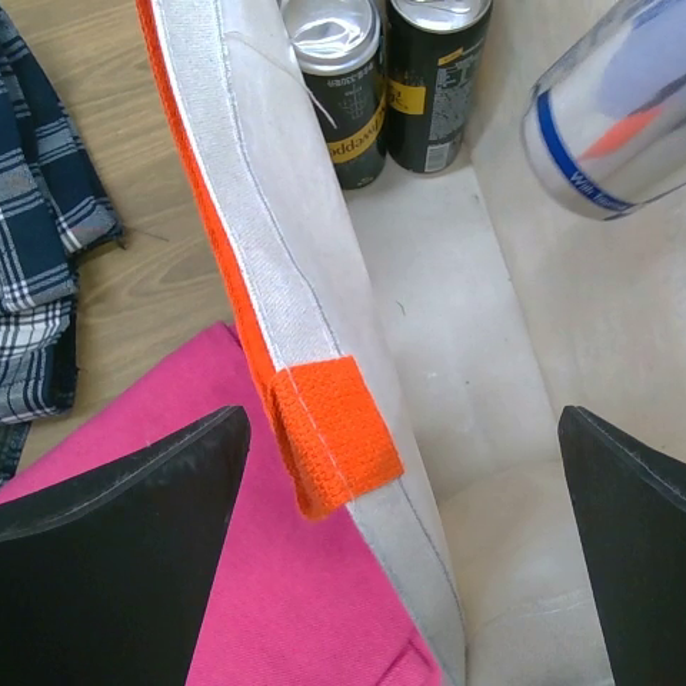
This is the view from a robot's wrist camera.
[request] How much farther forward along the gripper's pointing direction is the Red Bull can located at (673,85) than the fingertips in cm? No need to be exact.
[reply] 5 cm.
[request] right shift needed to reach the Red Bull can located at (673,85)?
[reply] Yes.
